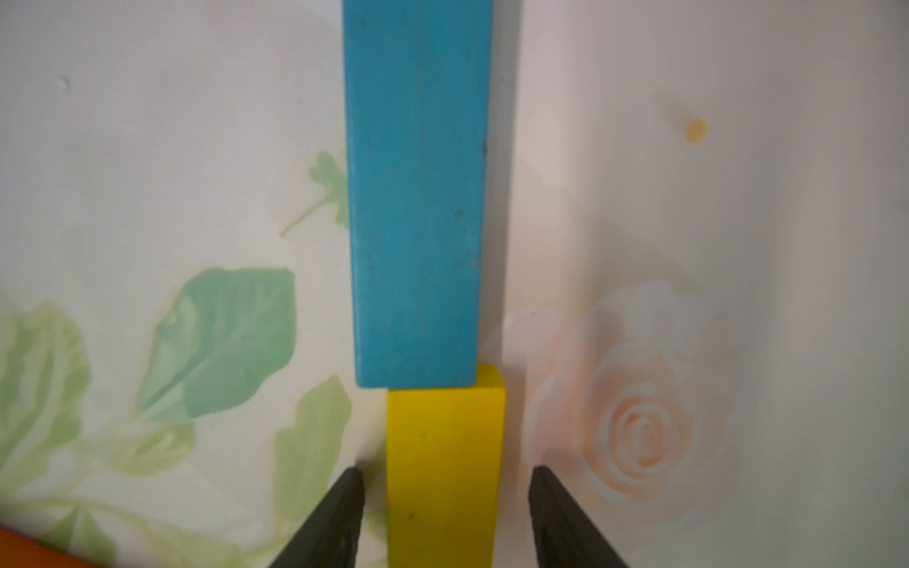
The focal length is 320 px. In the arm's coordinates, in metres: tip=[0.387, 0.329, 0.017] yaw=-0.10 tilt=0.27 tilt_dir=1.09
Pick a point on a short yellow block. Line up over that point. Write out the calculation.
Short yellow block: pixel (446, 466)
Going straight down, the gripper lands at: (450, 471)
Offset right in the picture ≈ -0.002 m
Offset up in the picture ≈ 0.011 m
Picture right, in the arm's axes = (cos(yaw), sin(yaw)) = (cos(-0.10), sin(-0.10)) = (0.995, -0.100)
Picture up, in the arm's axes = (-sin(yaw), cos(yaw)) = (0.100, 0.995)
Move = offset right × picture right + offset up × picture up = -0.002 × (0.995, -0.100) + 0.011 × (0.100, 0.995) = (-0.001, 0.011) m
Goal = tip + move = (0.387, 0.329) + (-0.001, 0.011) = (0.386, 0.340) m
Distance to move = √((-0.001)² + 0.011²) = 0.011 m
Lined up before the move (within 0.02 m)? 0.011 < 0.02, so yes
